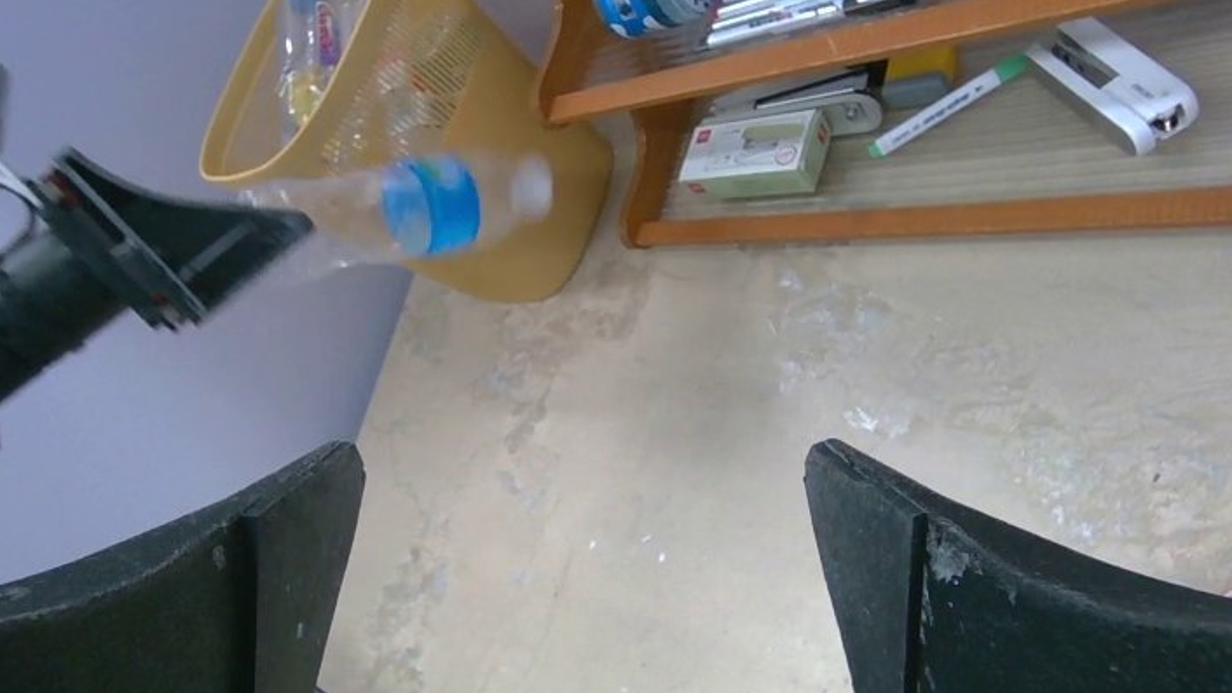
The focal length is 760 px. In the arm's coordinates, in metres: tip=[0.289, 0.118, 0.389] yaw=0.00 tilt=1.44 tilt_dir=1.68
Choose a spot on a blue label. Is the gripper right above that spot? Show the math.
Blue label: at (430, 208)
Spot straight below the gripper: (1040, 664)
Error right in the image: about -0.222 m
Error up in the image: about 0.266 m
Image right, in the arm's axes = (cos(yaw), sin(yaw)) = (cos(0.00), sin(0.00)) = (1.000, 0.000)
Image up, in the arm's axes = (-sin(yaw), cos(yaw)) = (0.000, 1.000)
Move = error right * image right + error up * image up = -0.222 * (1.000, 0.000) + 0.266 * (0.000, 1.000) = (-0.222, 0.266) m
Goal = tip + move = (0.289, 0.118) + (-0.222, 0.266) = (0.067, 0.384) m
Distance to move = sqrt((-0.222)^2 + 0.266^2) = 0.346 m
Lined up (within 0.02 m)? 0.346 >= 0.02, so no
